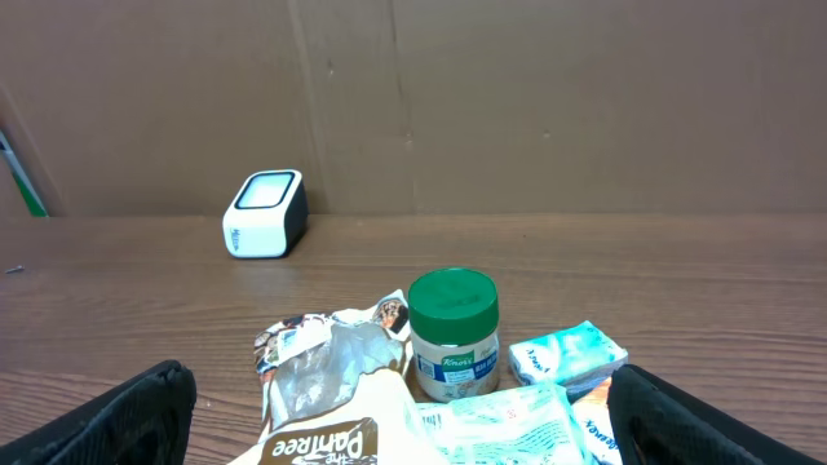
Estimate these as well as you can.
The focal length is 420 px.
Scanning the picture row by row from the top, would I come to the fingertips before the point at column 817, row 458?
Yep.
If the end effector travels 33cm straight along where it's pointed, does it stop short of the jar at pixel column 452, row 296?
nope
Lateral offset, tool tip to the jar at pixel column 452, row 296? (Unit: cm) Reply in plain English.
For the jar at pixel column 452, row 296: 2.9cm right.
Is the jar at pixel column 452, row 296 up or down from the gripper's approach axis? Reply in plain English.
Move the gripper down.
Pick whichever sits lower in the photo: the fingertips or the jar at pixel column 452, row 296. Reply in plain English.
The fingertips are lower in the photo.
